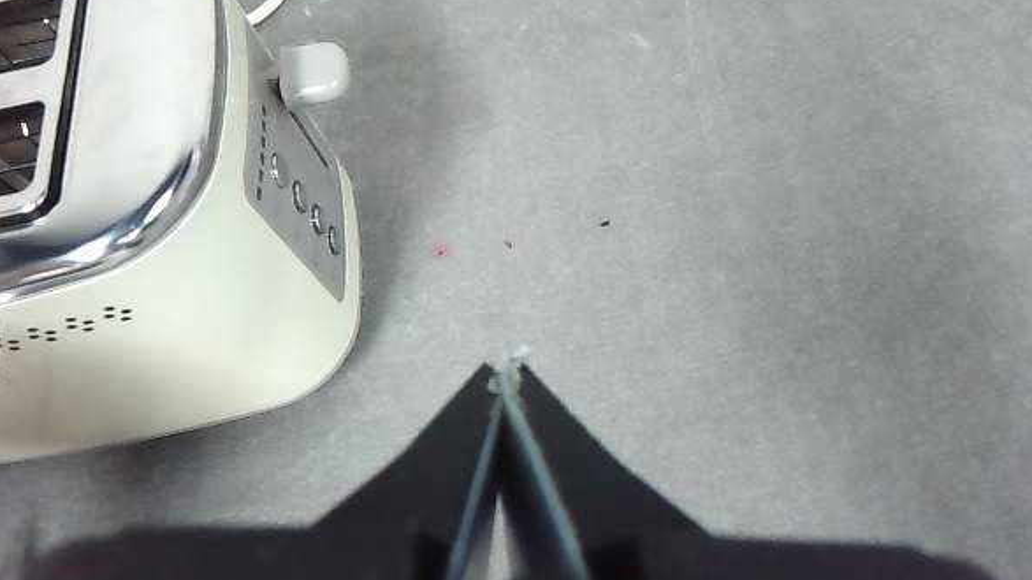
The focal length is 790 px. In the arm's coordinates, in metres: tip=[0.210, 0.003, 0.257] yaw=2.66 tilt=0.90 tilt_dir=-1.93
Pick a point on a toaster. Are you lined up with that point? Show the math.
Toaster: at (153, 248)
Spot straight below the gripper: (595, 566)
Gap right in the image: about -0.126 m
Gap up in the image: about 0.072 m
Image right, in the arm's axes = (cos(yaw), sin(yaw)) = (cos(2.66), sin(2.66)) = (-0.886, 0.463)
Image up, in the arm's axes = (-sin(yaw), cos(yaw)) = (-0.463, -0.886)
Move = gap right * image right + gap up * image up = -0.126 * (-0.886, 0.463) + 0.072 * (-0.463, -0.886) = (0.078, -0.122) m
New position = tip + move = (0.210, 0.003) + (0.078, -0.122) = (0.288, -0.119) m
Length of the move = sqrt(0.078^2 + (-0.122)^2) = 0.145 m
Lined up (within 0.02 m)? 0.145 >= 0.02, so no
